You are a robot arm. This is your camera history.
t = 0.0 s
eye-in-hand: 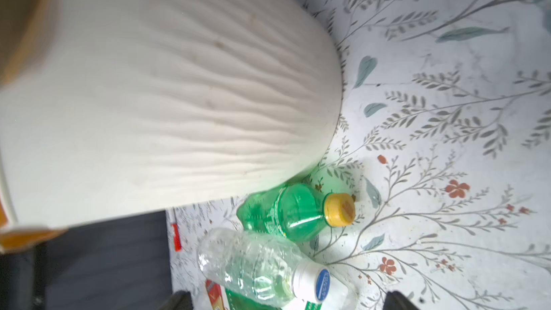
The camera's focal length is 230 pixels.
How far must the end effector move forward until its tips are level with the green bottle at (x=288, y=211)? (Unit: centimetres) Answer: 13.2 cm along the approach axis.
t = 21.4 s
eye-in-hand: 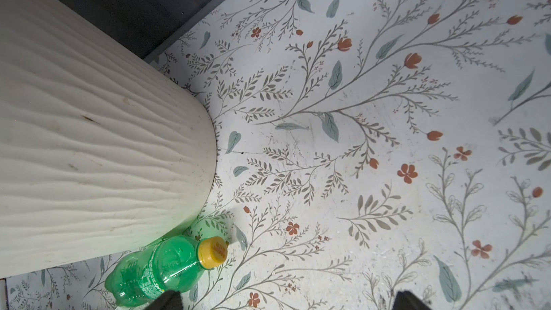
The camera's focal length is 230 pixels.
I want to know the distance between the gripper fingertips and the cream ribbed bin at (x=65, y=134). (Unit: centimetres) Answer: I'd put it at 17.8 cm.
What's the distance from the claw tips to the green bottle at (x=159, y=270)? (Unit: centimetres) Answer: The green bottle at (x=159, y=270) is 20.6 cm away.
